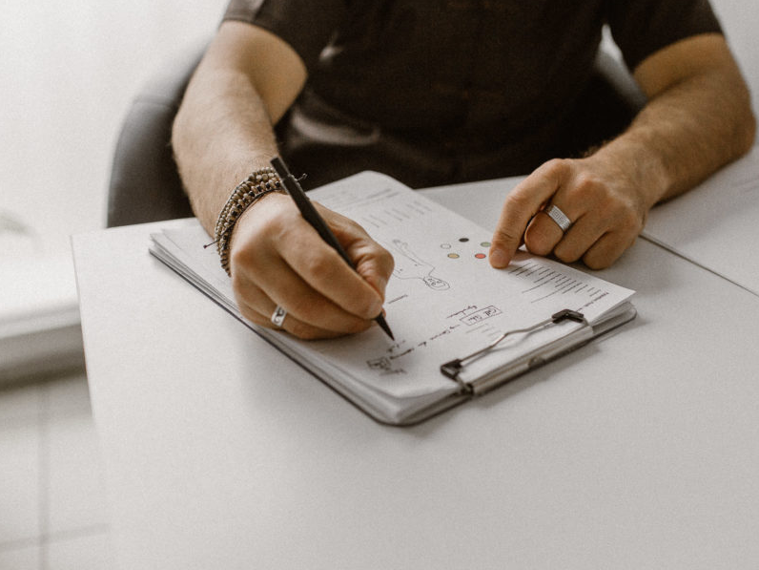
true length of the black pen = 13 centimeters
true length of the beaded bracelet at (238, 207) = 7 centimeters
